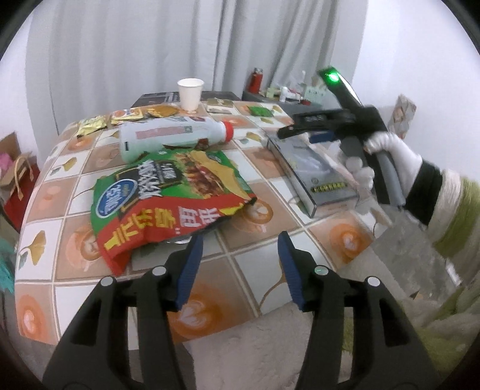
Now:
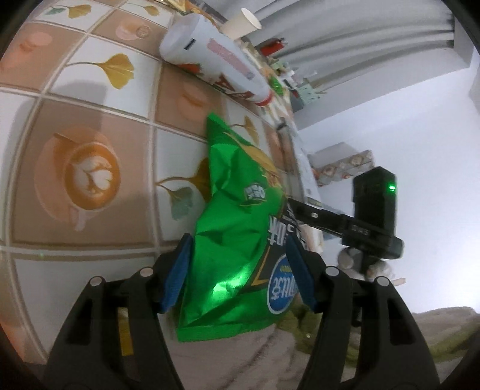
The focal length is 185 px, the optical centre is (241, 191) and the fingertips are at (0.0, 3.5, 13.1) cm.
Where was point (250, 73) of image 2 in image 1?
[187, 128]
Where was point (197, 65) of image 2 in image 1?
[144, 153]
